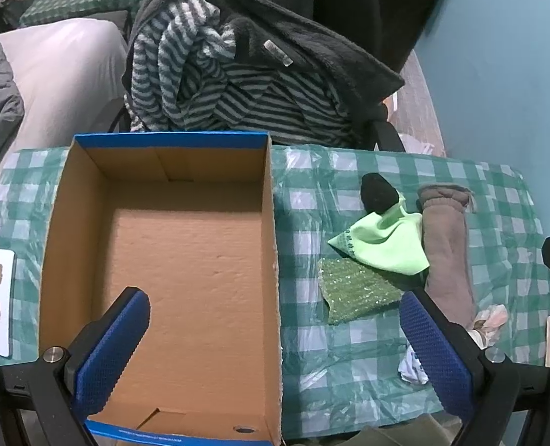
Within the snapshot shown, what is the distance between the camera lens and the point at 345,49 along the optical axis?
0.456 metres

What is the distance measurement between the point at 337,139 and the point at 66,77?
882mm

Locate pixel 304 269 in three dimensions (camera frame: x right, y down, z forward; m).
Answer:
(0.037, 0.058, 0.377)

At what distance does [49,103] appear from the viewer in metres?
0.706

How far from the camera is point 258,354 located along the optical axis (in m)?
0.338

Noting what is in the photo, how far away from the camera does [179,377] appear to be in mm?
316

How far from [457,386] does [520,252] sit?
0.520 metres

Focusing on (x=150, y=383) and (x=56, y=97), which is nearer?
(x=150, y=383)

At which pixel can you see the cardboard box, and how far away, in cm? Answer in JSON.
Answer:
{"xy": [184, 264], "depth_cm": 36.2}

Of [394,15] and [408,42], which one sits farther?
[408,42]

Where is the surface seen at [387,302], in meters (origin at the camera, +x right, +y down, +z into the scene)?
(0.140, 0.100, 0.355)

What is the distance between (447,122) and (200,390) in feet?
3.097

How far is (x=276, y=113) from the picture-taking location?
0.598m

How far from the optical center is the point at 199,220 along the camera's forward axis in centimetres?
38.2

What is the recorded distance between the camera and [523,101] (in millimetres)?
471

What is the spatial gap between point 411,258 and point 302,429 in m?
0.248

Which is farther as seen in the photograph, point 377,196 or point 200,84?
point 200,84

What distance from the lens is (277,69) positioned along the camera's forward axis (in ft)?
1.717
